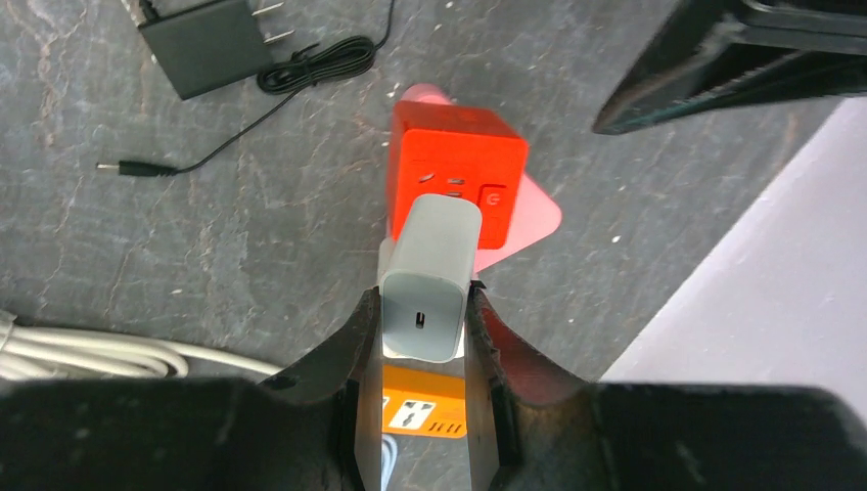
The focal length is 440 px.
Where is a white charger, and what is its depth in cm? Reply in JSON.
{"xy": [425, 276], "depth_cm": 13.0}
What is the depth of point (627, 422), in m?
0.033
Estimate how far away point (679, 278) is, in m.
0.494
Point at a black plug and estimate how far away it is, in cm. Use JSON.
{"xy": [206, 40], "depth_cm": 20.0}
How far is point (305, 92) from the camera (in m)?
0.252
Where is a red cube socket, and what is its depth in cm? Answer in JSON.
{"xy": [459, 152], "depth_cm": 20.0}
